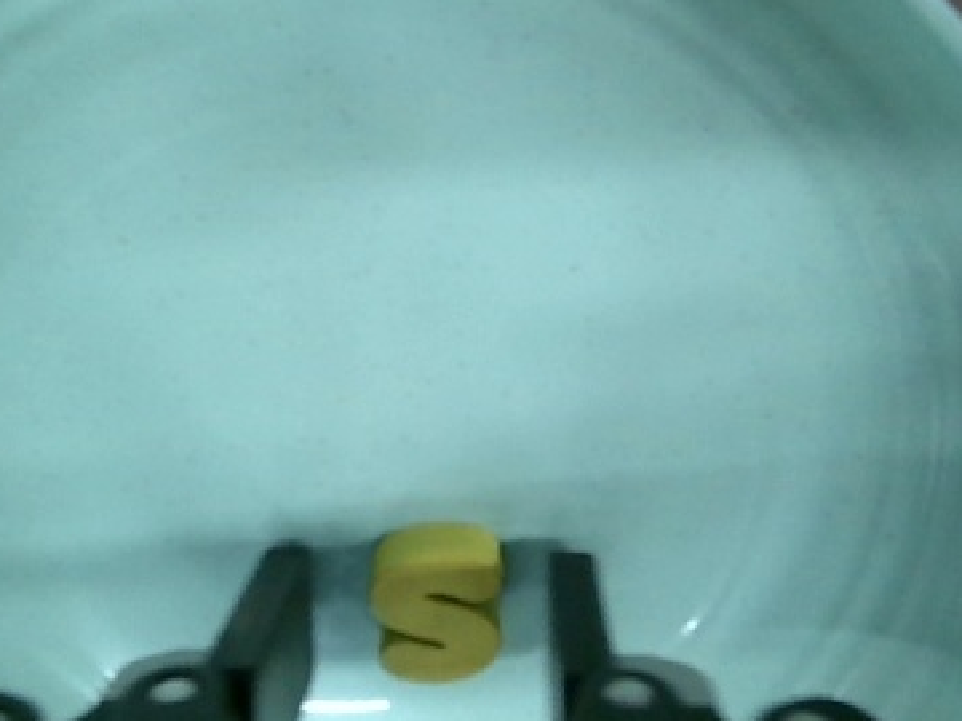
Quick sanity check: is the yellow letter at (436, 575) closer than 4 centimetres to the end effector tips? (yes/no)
Yes
